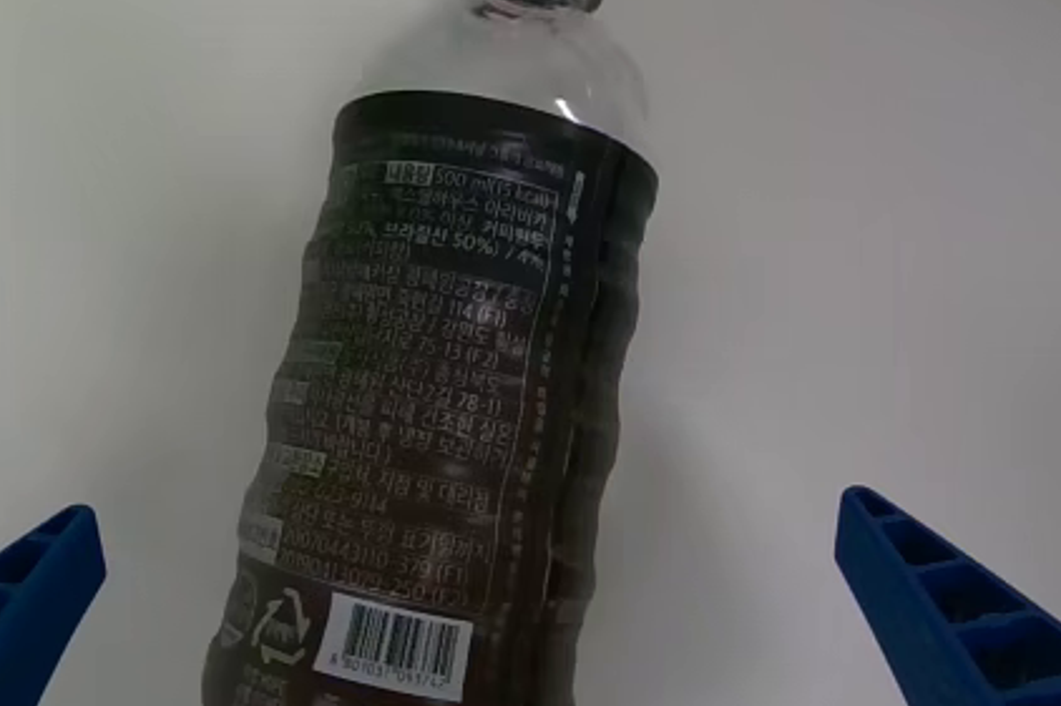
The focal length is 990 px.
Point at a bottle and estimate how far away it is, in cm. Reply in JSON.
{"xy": [418, 533], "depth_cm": 16.1}
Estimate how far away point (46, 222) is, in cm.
24.6
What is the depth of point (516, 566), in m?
0.16
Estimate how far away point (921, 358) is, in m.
0.21
